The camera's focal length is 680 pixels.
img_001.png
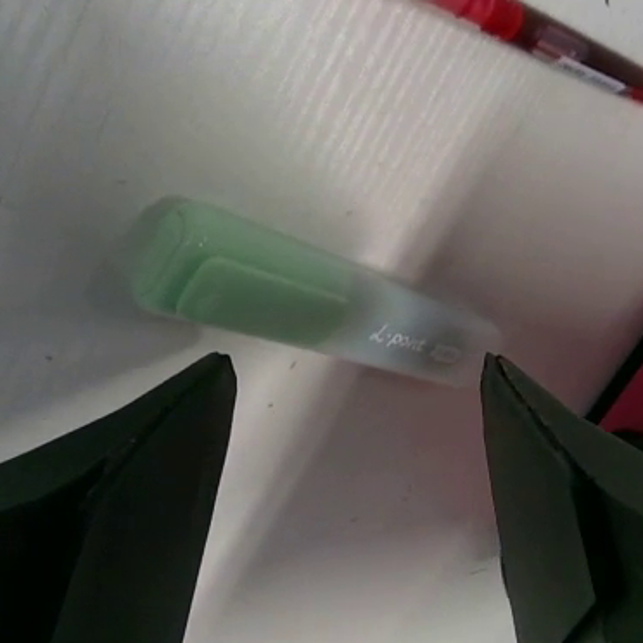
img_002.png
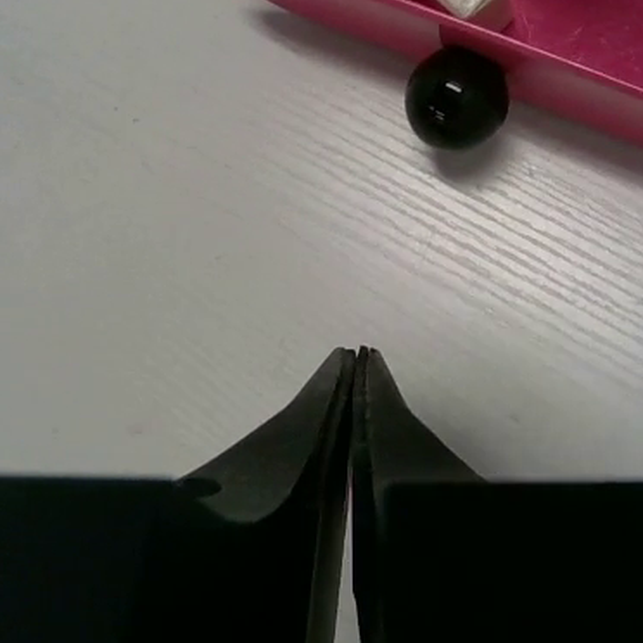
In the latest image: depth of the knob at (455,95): 18.3 cm.
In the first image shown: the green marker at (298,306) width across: 2.2 cm.
